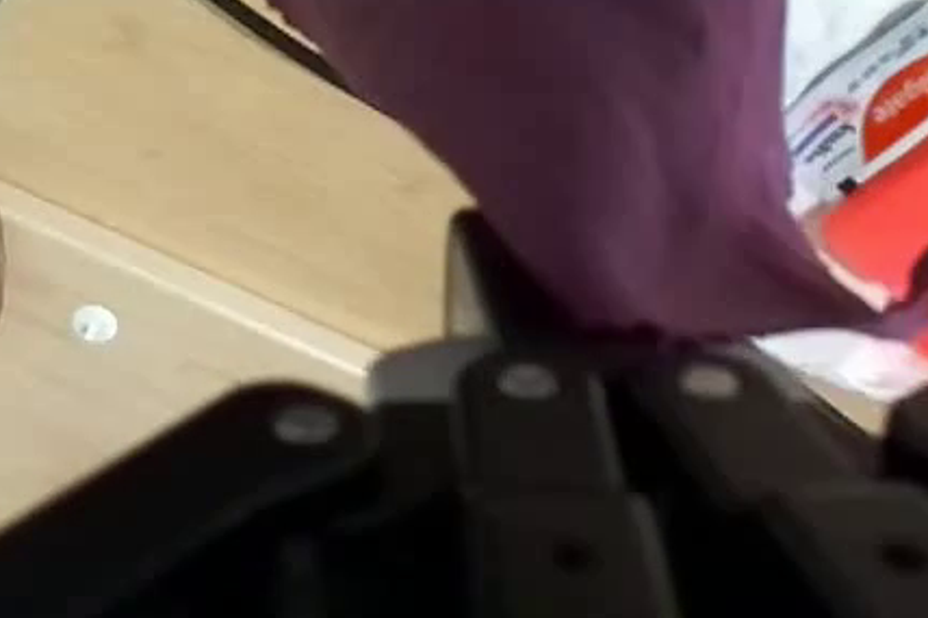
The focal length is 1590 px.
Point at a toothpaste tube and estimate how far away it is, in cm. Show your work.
Location: (892, 89)
Endpoints: (855, 51), (926, 133)
Span in the image = √((926 − 855)² + (133 − 51)²) = 108 px
Physical span ≈ 3.6 cm
Distance = focal length × physical span / span in the image = 1590 × 3.6 / 108 = 53.0 cm
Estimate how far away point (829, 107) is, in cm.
53.1
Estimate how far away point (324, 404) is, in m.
0.123
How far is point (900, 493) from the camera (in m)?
0.105
